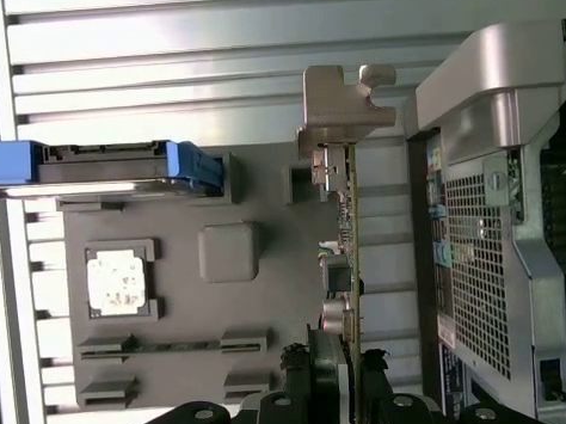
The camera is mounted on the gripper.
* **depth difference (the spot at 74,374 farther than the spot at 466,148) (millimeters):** 105
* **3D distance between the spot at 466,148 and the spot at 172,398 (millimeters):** 294
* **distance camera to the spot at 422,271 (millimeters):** 363
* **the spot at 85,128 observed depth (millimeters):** 393
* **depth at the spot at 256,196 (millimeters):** 381
